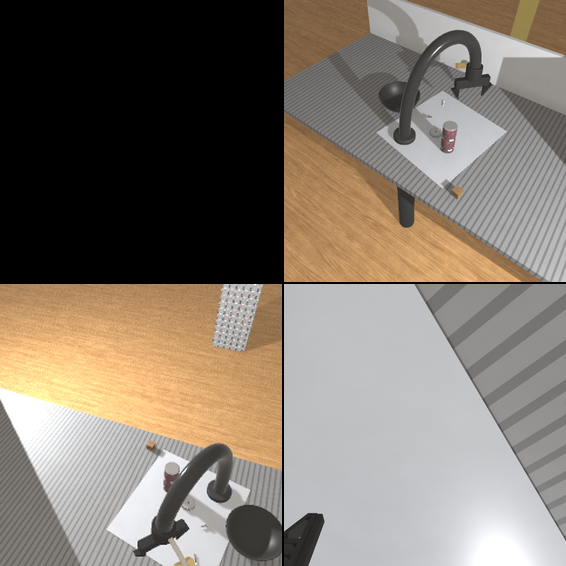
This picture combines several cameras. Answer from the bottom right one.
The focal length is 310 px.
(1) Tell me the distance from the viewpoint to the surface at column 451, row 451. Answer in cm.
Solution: 19.7 cm.
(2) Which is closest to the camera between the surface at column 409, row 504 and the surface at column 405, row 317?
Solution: The surface at column 405, row 317.
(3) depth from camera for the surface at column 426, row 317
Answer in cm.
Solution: 15.2 cm.
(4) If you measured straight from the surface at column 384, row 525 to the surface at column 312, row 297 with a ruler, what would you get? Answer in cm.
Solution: 16.4 cm.
